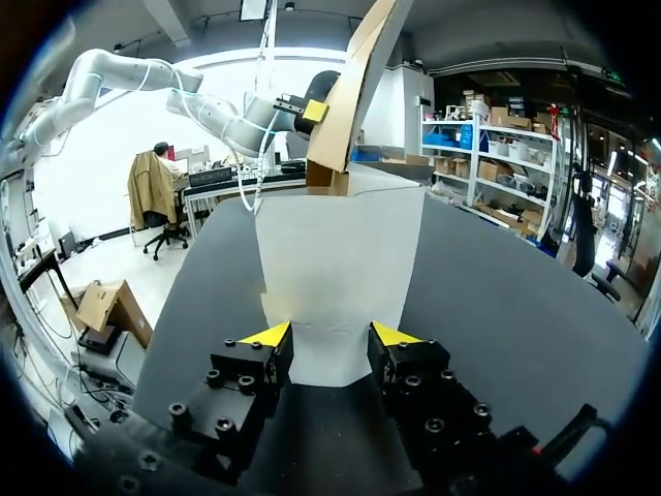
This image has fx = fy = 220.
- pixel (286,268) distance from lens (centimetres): 10
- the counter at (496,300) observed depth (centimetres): 21
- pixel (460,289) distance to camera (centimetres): 24
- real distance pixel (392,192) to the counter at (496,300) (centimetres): 23
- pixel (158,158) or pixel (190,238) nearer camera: pixel (158,158)
